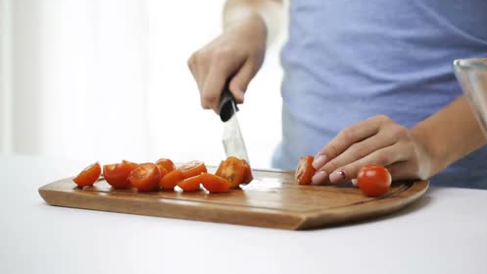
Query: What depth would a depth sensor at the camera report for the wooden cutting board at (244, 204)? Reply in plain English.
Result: The distance from the camera to the wooden cutting board at (244, 204) is 92.6 cm.
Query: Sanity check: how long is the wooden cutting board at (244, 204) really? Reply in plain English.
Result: In real life, the wooden cutting board at (244, 204) is about 34.2 cm long.
